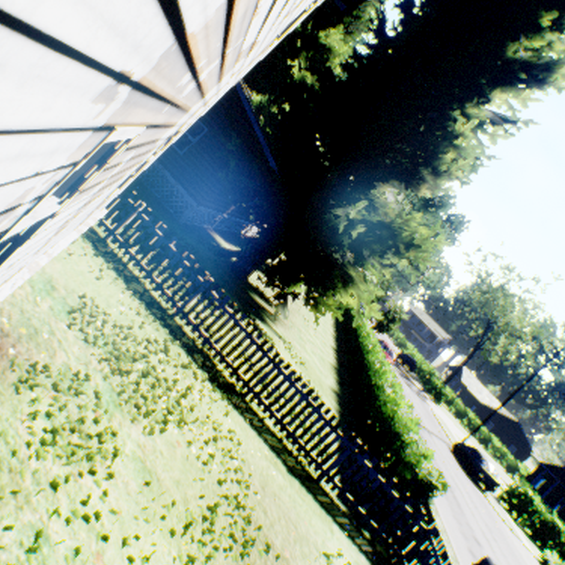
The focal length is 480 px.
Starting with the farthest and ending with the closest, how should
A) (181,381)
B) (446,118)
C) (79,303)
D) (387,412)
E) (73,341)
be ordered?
(446,118) → (387,412) → (181,381) → (79,303) → (73,341)

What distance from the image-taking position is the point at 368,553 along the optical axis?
11021 millimetres

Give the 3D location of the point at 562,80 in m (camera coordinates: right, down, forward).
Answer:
(11.67, -8.44, 18.70)

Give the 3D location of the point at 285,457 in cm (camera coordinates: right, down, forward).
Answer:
(9, 369, 1114)

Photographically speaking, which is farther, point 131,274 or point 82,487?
point 131,274

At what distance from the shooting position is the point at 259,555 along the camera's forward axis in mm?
7717

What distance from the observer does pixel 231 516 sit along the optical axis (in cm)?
780

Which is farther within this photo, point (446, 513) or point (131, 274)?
point (446, 513)

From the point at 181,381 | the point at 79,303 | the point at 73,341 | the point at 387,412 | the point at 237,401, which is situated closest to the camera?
the point at 73,341

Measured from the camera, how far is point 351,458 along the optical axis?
11.7 m

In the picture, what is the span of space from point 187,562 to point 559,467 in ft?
173

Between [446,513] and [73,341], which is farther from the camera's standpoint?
[446,513]

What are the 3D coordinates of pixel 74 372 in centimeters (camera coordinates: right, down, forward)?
(-289, 120, 708)

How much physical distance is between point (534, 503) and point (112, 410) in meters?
39.4

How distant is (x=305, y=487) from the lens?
10.8 meters

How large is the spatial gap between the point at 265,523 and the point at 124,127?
7700 mm

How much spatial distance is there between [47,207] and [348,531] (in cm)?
1026

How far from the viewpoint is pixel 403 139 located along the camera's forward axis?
1895cm

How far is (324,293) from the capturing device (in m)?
19.1

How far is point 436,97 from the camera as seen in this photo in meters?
17.2

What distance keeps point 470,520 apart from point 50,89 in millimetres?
26320

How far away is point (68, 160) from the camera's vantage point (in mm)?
1937

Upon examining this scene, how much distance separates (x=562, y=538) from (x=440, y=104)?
119 feet
